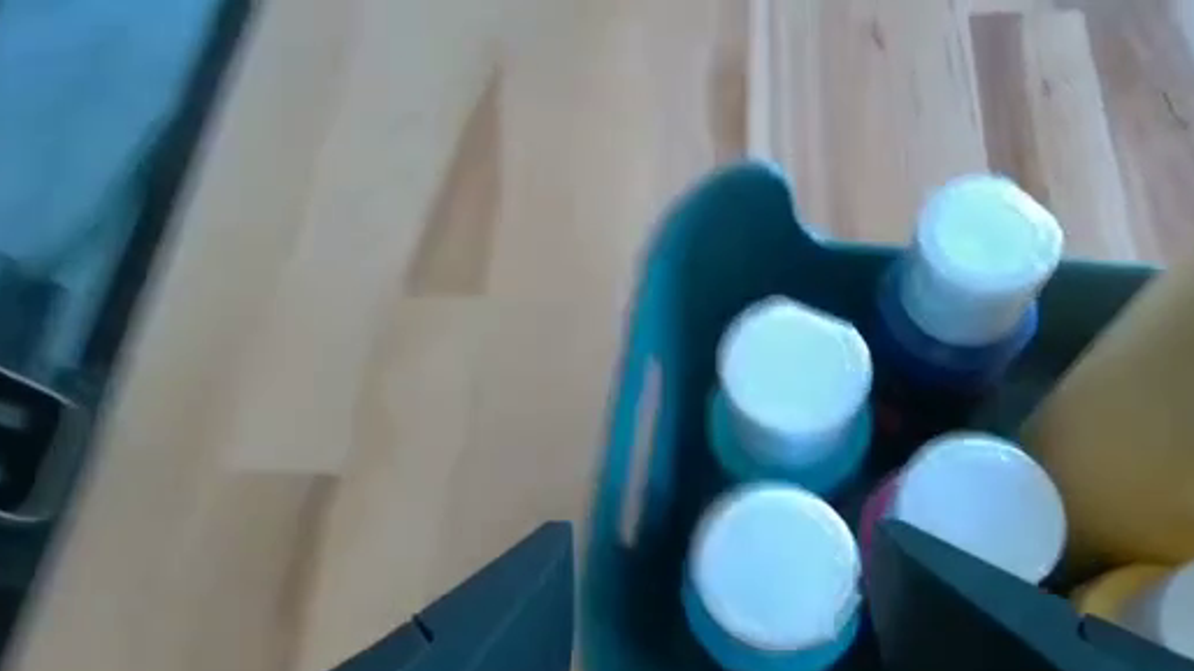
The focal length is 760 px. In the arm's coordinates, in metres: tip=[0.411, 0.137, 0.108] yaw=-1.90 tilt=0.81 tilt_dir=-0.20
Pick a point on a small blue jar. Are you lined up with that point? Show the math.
Small blue jar: pixel (777, 576)
Going straight down, the gripper lands at: (741, 575)
Gap right in the image ≈ 0.005 m
Gap up in the image ≈ 0.000 m
Image right, in the arm's axes = (cos(yaw), sin(yaw)) = (cos(-1.90), sin(-1.90)) = (-0.323, -0.946)
Image up, in the arm's axes = (-sin(yaw), cos(yaw)) = (0.946, -0.323)
Move = gap right · image right + gap up · image up = 0.005 · (-0.323, -0.946) + 0.000 · (0.946, -0.323) = (-0.002, -0.005) m
Goal = tip + move = (0.411, 0.137) + (-0.002, -0.005) = (0.409, 0.132) m
Length of the move = √((-0.002)² + (-0.005)²) = 0.005 m
Lined up (within 0.02 m)? 0.005 < 0.02, so yes
